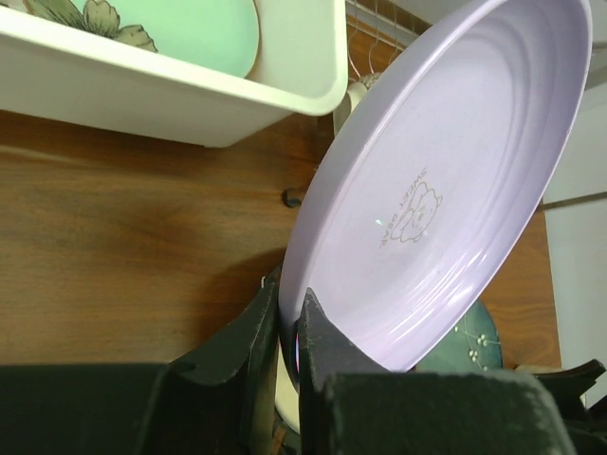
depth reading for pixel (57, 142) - 0.311 m.
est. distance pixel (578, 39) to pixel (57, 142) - 0.363 m.
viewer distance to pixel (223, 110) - 0.272 m.
